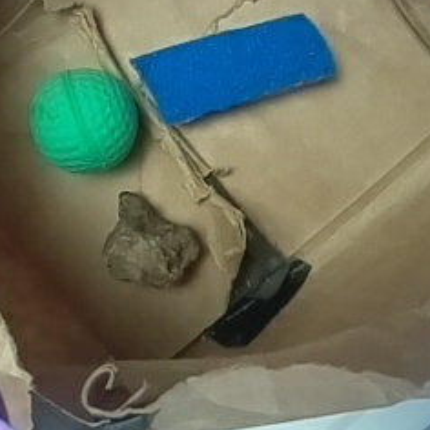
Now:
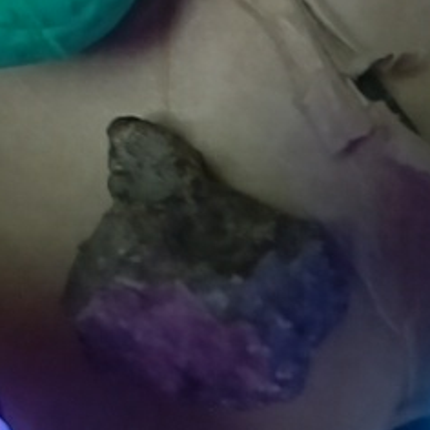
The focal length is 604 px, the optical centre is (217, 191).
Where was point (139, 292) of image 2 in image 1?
[128, 241]
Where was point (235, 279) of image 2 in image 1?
[157, 237]
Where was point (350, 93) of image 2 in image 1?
[200, 183]
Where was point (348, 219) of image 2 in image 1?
[205, 228]
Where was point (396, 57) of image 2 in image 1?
[223, 170]
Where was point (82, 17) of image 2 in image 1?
[113, 159]
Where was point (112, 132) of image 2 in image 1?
[120, 196]
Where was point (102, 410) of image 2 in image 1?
[112, 317]
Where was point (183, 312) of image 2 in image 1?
[141, 247]
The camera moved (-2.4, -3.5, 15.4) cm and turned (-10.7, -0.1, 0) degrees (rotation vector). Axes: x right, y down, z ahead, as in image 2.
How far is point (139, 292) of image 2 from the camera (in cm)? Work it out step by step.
In image 1: (128, 241)
Lens distortion: small
Corrected for the turn = (128, 241) rotated by (10.7, 0.1, 0) degrees = (129, 128)
Shift in y = 128 - 292 = -164 px
Pixels from centre = 128 - 191 = -63 px
Depth = (focal length * move down - pixels from centre * move ahead) / shift = (604 * (-3.5) - (-63) * 15.4) / (-164) = (-2114 - (-970.2)) / (-164) = -1143.8 / (-164) = 7.0 cm
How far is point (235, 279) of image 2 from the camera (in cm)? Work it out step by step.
In image 1: (157, 237)
Lens distortion: small
Corrected for the turn = (157, 237) rotated by (10.7, 0.1, 0) degrees = (158, 124)
Shift in y = 124 - 279 = -155 px
Pixels from centre = 124 - 191 = -67 px
Depth = (focal length * move down - pixels from centre * move ahead) / shift = (604 * (-3.5) - (-67) * 15.4) / (-155) = (-2114 - (-1031.8)) / (-155) = -1082.2 / (-155) = 7.0 cm
